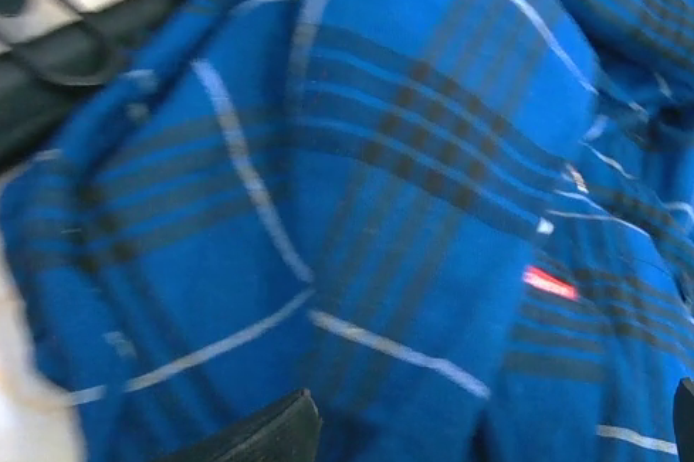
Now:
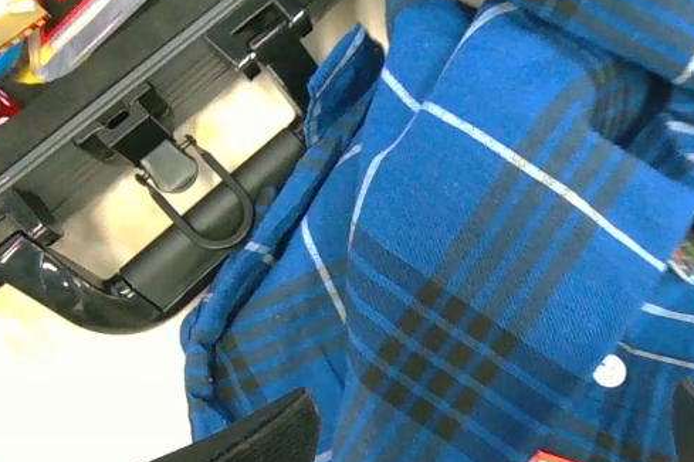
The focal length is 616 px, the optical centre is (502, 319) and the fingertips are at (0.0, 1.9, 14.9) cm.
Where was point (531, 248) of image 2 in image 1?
[503, 47]
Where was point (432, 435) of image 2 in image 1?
[446, 206]
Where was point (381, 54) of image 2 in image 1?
out of view
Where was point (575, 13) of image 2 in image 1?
out of view
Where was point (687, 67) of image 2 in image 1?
out of view
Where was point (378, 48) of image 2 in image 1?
out of view
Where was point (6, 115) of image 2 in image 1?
out of view
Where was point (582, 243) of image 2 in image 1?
[541, 51]
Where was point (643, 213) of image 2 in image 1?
[577, 43]
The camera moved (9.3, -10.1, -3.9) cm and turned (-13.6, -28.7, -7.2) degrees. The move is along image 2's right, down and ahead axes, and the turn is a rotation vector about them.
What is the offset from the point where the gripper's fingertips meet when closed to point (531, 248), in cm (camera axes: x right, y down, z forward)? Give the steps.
Same point in image 1: (503, 47)
Lens distortion: small
Corrected for the turn = (503, 47) rotated by (13.6, 28.7, 7.2) degrees = (934, -199)
Parallax in y = -199 - 248 = -447 px
Pixels from centre = -199 - 319 = -518 px
Depth = (focal length * move down - pixels from centre * move ahead) / parallax = (616 * (-10.1) - (-518) * (-3.9)) / (-447) = (-6221.6 - 2020.2) / (-447) = -8241.8 / (-447) = 18.4 cm
Right of the camera = (x - centre x) * depth / focal length = (531 - 502) * 18.4 / 616 = 0.9 cm
Down from the camera = (y - centre y) * depth / focal length = (248 - 319) * 18.4 / 616 = -2.1 cm
Offset = (right, down, depth) - fingertips = (0.9, -2.1, 18.4) - (0.0, 1.9, 14.9) = (0.9, -4.0, 3.5) cm
If I closed now, would that point be between the fingertips? no
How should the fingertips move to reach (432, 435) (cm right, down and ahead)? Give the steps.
Same point in image 1: (446, 206)
Lens distortion: small
Corrected for the turn = (446, 206) rotated by (13.6, 28.7, 7.2) degrees = (809, 37)
Parallax in y = 37 - 435 = -398 px
Pixels from centre = 37 - 319 = -282 px
Depth = (focal length * move down - pixels from centre * move ahead) / parallax = (616 * (-10.1) - (-282) * (-3.9)) / (-398) = (-6221.6 - 1099.8) / (-398) = -7321.4 / (-398) = 18.4 cm
Right of the camera = (x - centre x) * depth / focal length = (432 - 502) * 18.4 / 616 = -2.1 cm
Down from the camera = (y - centre y) * depth / focal length = (435 - 319) * 18.4 / 616 = 3.5 cm
Offset = (right, down, depth) - fingertips = (-2.1, 3.5, 18.4) - (0.0, 1.9, 14.9) = (-2.1, 1.6, 3.5) cm
If I closed now, would that point be between the fingertips? no
